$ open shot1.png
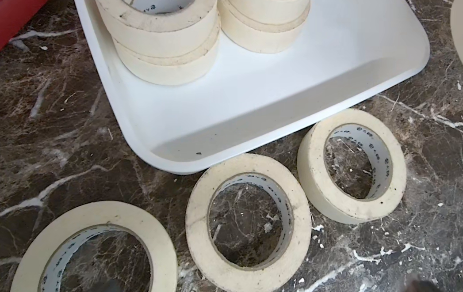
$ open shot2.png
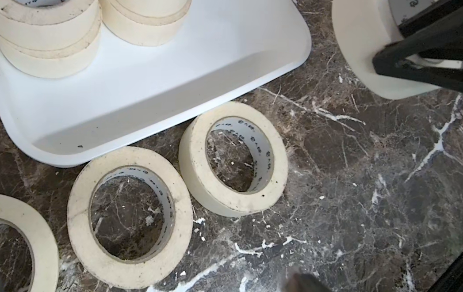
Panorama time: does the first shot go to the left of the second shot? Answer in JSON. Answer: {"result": "yes"}
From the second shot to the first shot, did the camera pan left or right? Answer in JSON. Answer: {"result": "left"}
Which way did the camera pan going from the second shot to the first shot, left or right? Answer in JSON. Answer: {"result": "left"}
